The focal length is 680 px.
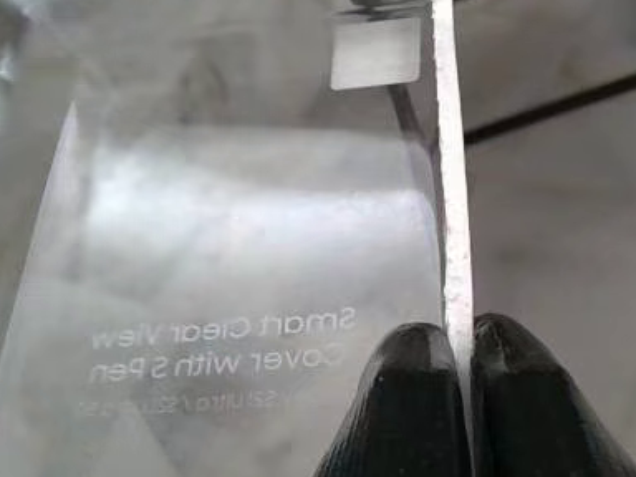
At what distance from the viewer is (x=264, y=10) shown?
15.5 centimetres

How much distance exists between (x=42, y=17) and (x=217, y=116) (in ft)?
0.13

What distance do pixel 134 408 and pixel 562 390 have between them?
87 millimetres

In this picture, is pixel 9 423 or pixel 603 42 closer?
pixel 9 423

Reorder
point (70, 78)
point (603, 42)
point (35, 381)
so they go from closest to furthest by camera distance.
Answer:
1. point (35, 381)
2. point (70, 78)
3. point (603, 42)

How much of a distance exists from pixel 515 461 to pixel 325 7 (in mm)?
117

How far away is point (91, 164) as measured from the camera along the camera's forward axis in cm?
16.4

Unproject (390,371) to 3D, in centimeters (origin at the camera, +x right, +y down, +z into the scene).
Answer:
(0.8, 1.5, 7.4)

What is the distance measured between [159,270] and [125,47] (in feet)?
0.17

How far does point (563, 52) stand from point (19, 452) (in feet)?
3.17

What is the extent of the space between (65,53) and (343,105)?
0.06 metres

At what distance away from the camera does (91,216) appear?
155 mm

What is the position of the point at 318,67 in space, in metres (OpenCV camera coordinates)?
(0.001, -0.039, 0.157)

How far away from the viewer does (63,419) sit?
132 mm

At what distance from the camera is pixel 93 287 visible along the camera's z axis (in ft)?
0.48

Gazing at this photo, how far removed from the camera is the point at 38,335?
141 millimetres

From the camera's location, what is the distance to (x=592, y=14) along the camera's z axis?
962mm

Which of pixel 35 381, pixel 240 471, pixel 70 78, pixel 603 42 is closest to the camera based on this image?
pixel 240 471

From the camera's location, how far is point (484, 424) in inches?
2.74

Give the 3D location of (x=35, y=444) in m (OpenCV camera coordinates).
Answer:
(-0.053, 0.039, 0.131)

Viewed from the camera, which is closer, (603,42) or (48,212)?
(48,212)

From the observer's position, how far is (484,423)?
0.229 feet
